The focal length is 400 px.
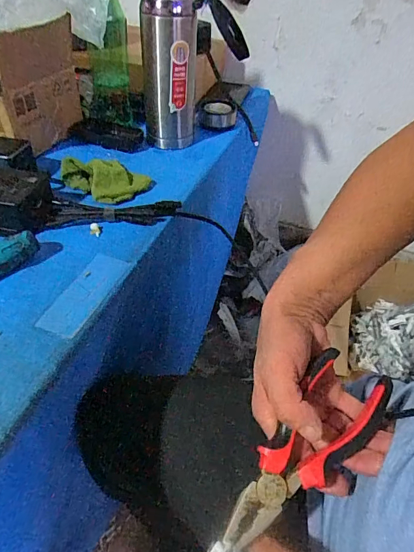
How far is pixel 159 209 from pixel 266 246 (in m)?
0.589

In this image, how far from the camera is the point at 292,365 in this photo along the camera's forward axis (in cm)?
28.9

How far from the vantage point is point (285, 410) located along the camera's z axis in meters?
0.280

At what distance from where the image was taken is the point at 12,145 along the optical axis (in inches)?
20.78

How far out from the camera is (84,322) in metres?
0.373

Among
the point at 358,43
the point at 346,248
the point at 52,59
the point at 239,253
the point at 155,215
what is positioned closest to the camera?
the point at 346,248

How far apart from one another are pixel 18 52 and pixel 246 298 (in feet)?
2.365

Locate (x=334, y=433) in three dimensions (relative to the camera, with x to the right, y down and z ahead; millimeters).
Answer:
(101, 124, 314)

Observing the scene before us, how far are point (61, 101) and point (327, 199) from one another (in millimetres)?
686

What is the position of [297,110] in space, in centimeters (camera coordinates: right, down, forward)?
(20.0, -36.5, 88.0)

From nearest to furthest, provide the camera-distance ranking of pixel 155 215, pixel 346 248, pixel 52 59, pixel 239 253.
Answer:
pixel 346 248 < pixel 155 215 < pixel 52 59 < pixel 239 253

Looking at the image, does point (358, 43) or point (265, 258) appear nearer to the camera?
point (358, 43)

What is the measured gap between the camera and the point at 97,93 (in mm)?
649

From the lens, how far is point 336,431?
1.034 ft

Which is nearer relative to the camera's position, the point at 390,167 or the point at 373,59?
the point at 390,167

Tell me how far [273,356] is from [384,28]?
733 mm

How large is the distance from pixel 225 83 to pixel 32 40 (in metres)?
0.412

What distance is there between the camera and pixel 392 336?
95.0 centimetres

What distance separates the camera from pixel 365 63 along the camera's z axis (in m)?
0.773

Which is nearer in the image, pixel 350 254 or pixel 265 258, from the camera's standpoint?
pixel 350 254

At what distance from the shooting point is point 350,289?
1.136ft

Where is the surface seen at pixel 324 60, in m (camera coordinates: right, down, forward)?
(0.238, -0.436, 0.806)
